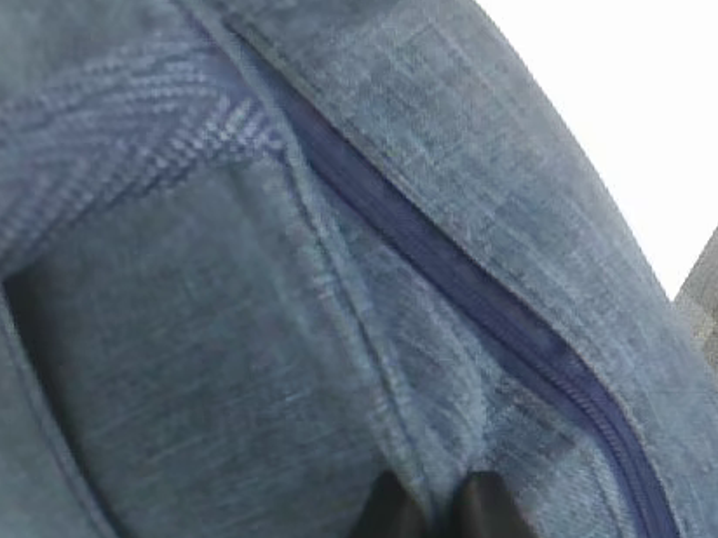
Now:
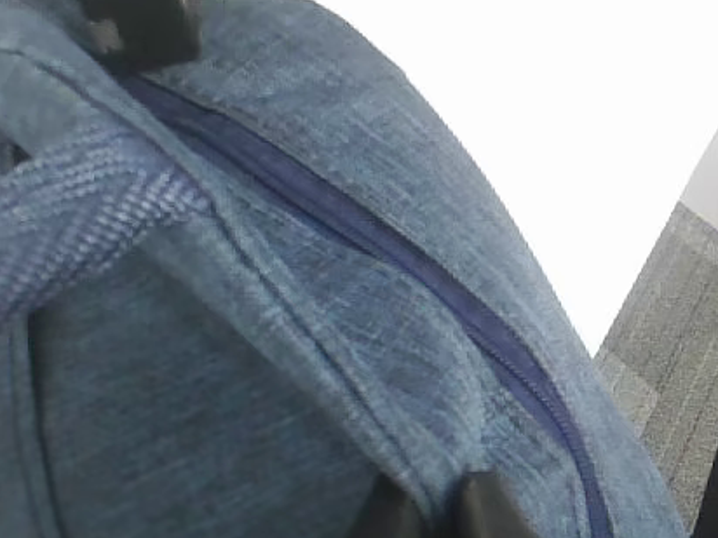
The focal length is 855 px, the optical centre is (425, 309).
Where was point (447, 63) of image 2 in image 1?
out of view
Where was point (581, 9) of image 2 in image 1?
out of view
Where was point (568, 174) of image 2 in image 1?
[661, 86]
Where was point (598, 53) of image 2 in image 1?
out of view
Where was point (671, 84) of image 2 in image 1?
out of view
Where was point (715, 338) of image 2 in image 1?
out of view
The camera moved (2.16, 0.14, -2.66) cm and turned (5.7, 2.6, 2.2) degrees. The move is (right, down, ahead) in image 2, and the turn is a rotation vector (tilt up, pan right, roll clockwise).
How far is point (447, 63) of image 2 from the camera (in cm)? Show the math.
Same point in image 1: out of view, so can't triangulate
Depth ≈ 57.6 cm
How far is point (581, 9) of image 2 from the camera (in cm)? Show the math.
Same point in image 1: out of view, so can't triangulate
Depth ≈ 64.9 cm
